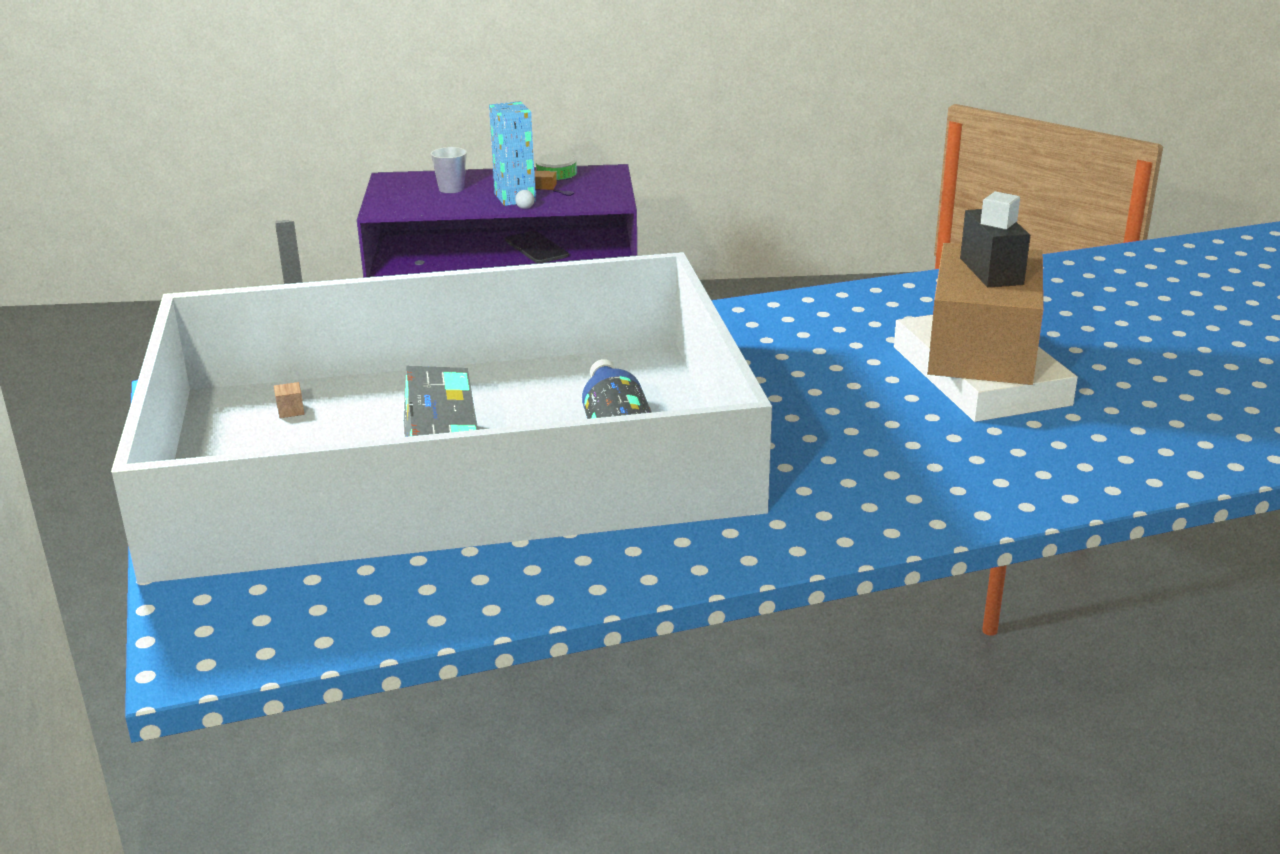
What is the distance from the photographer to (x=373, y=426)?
1.527m

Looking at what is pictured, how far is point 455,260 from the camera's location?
284.8cm

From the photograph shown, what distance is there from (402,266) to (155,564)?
162.0cm

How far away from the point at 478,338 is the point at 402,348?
0.090m

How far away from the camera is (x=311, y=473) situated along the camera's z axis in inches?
49.35

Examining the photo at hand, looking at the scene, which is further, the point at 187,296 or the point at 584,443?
the point at 187,296

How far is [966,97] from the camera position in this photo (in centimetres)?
390.0

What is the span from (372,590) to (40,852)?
49.2 centimetres

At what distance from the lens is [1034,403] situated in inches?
60.53

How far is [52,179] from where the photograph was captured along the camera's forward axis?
3837mm

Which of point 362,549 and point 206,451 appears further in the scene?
point 206,451

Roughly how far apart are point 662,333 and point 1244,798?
1.293m

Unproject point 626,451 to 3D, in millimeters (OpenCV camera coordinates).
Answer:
(-13, 23, 1303)

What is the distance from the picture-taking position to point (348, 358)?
5.342 feet

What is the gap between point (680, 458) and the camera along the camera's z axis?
51.89 inches

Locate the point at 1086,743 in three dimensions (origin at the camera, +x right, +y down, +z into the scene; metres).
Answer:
(0.754, 0.535, 2.335)

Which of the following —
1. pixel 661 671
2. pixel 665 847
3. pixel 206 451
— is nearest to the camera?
pixel 206 451

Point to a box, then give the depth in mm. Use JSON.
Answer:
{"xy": [994, 251], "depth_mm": 1505}
